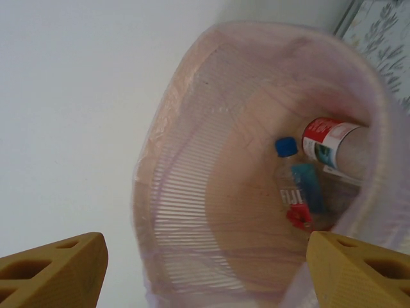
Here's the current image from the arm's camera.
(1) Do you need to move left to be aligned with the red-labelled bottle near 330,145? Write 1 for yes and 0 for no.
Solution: 0
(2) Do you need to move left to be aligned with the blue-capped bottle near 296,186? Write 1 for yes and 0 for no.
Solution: 0
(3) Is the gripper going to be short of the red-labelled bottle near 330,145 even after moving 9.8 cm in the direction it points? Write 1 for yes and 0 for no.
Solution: 1
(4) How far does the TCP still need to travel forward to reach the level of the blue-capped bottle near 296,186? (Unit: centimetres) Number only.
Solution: 23.8
